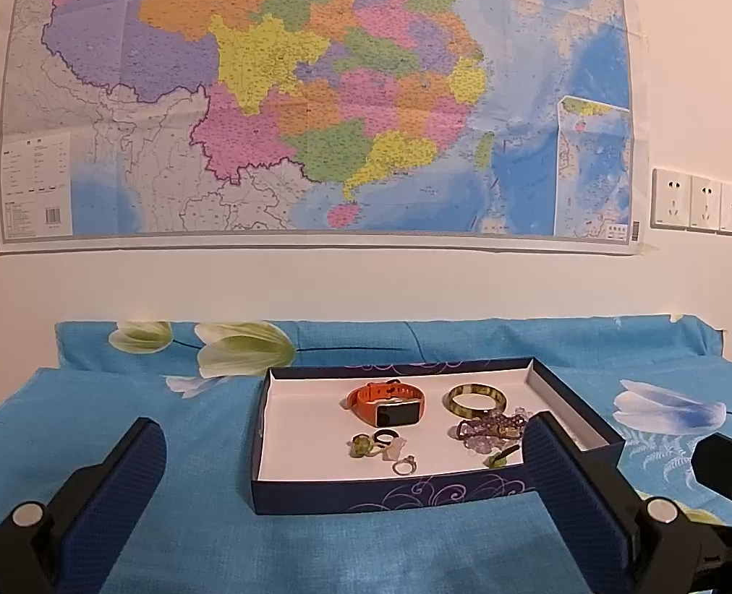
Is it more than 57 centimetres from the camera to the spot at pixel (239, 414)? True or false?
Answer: False
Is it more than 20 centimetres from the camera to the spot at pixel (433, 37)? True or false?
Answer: True
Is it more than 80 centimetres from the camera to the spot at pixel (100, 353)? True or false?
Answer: False
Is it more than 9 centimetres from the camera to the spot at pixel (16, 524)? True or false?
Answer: False
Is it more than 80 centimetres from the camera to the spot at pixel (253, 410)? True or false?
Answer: False
